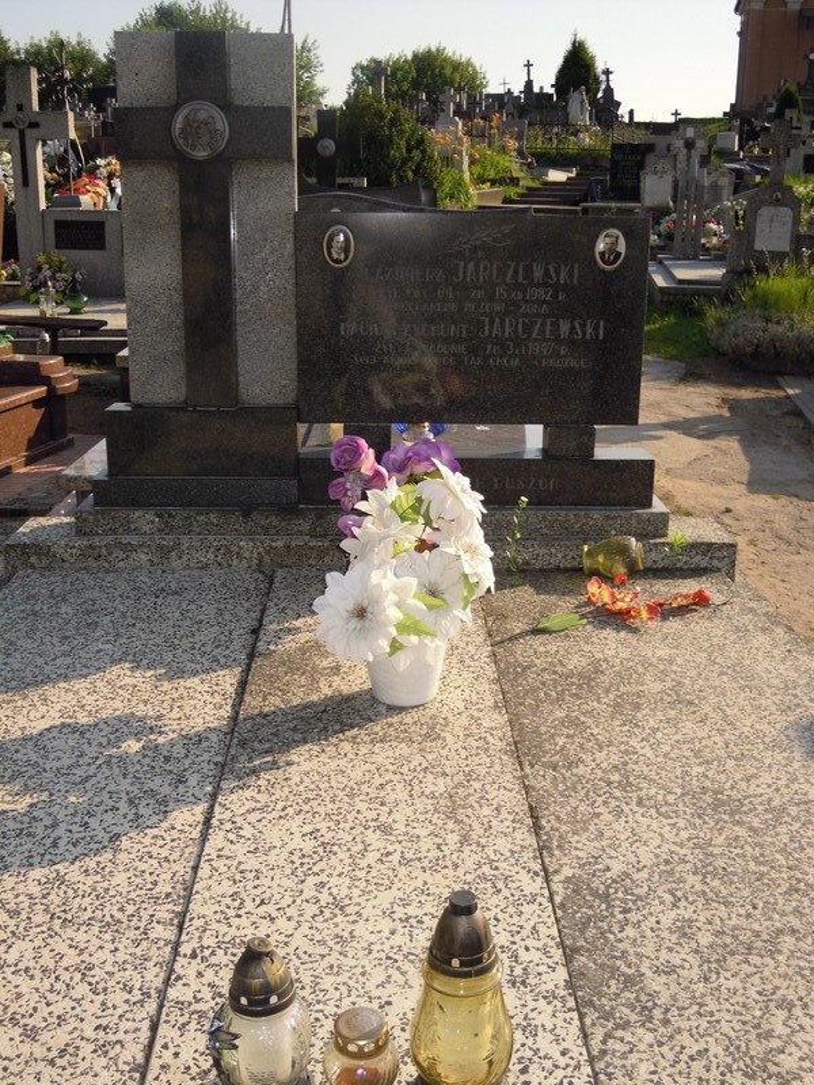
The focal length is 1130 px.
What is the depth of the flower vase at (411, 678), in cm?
253.5
